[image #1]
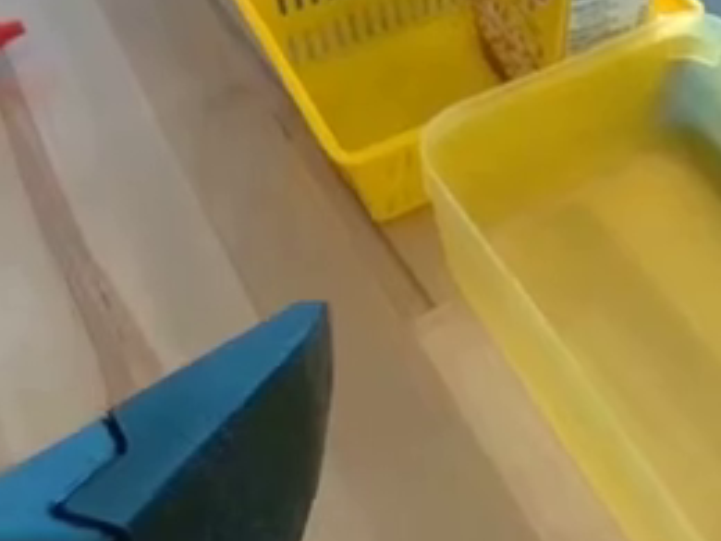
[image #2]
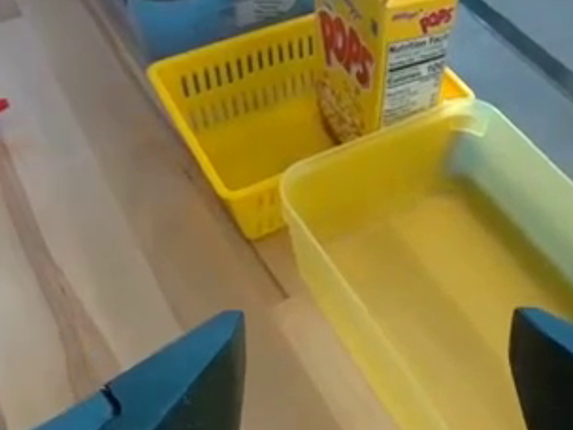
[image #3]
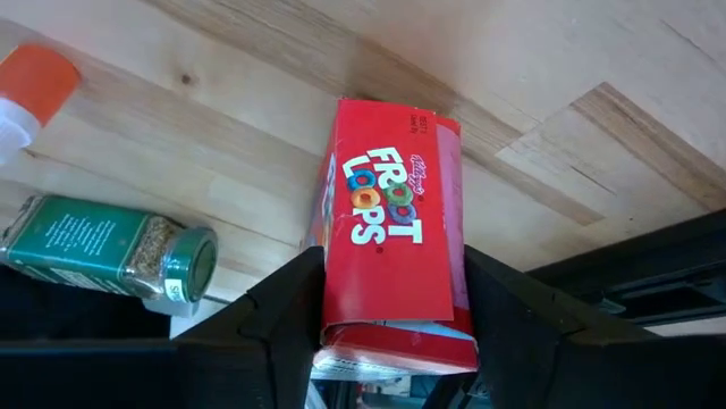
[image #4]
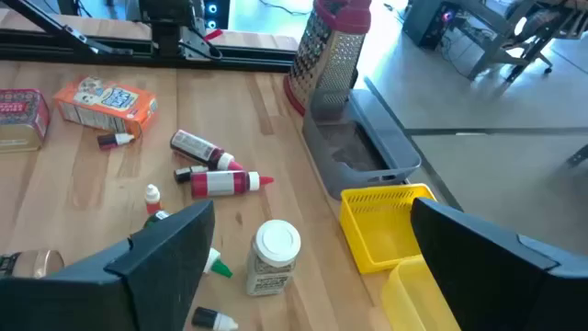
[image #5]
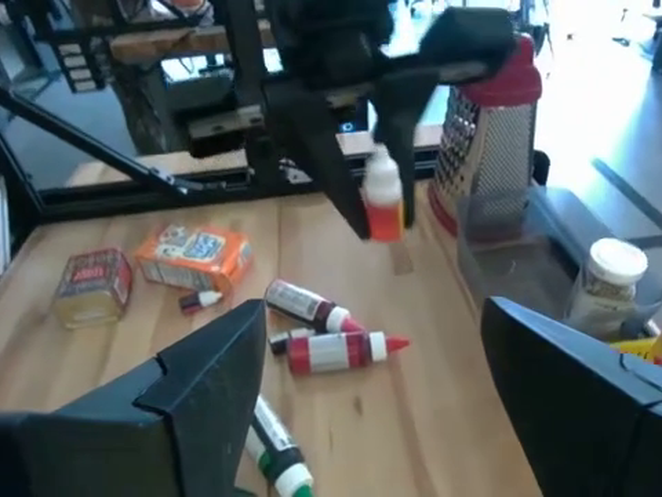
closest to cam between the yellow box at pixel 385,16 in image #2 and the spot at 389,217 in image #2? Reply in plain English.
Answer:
Of the yellow box at pixel 385,16 in image #2 and the spot at 389,217 in image #2, the one in front from the camera's view is the yellow box at pixel 385,16 in image #2.
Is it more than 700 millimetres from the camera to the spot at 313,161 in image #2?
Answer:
no
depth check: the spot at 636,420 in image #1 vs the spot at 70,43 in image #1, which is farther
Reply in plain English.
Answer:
When the spot at 636,420 in image #1 and the spot at 70,43 in image #1 are compared by camera distance, the farther is the spot at 70,43 in image #1.
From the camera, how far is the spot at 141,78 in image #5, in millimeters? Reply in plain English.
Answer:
The distance from the camera to the spot at 141,78 in image #5 is 1538 millimetres.
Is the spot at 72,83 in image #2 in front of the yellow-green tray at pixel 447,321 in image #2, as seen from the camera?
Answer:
no
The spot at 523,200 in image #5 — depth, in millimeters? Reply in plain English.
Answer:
The spot at 523,200 in image #5 is at a depth of 532 millimetres.
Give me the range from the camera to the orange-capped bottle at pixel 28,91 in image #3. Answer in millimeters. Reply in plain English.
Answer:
Seen from the camera, the orange-capped bottle at pixel 28,91 in image #3 lies at a depth of 117 millimetres.
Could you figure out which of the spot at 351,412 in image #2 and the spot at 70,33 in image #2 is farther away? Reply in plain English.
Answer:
Given the spot at 351,412 in image #2 and the spot at 70,33 in image #2, the farther one from the lens is the spot at 70,33 in image #2.
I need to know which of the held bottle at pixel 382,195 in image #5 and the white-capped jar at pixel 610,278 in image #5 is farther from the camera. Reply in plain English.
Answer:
Between the held bottle at pixel 382,195 in image #5 and the white-capped jar at pixel 610,278 in image #5, the one lying at greater depth is the white-capped jar.
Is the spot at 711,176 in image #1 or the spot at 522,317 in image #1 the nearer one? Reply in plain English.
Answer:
When the spot at 711,176 in image #1 and the spot at 522,317 in image #1 are compared by distance to the camera, the closer is the spot at 522,317 in image #1.
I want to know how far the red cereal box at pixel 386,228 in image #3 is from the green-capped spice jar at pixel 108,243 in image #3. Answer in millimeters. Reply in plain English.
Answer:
The straight-line distance between the red cereal box at pixel 386,228 in image #3 and the green-capped spice jar at pixel 108,243 in image #3 is 187 millimetres.
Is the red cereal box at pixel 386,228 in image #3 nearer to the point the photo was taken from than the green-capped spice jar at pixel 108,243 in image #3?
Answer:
yes
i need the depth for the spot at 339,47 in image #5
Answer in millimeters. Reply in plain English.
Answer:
The spot at 339,47 in image #5 has a depth from the camera of 219 millimetres.
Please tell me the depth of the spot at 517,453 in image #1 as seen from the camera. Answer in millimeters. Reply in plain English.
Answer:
The spot at 517,453 in image #1 lies at roughly 294 millimetres from the camera.
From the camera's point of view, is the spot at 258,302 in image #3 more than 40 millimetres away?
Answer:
yes
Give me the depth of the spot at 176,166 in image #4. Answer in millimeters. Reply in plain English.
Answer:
The camera is separated from the spot at 176,166 in image #4 by 451 millimetres.
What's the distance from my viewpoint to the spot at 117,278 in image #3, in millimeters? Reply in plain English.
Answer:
The camera depth at the spot at 117,278 in image #3 is 201 millimetres.
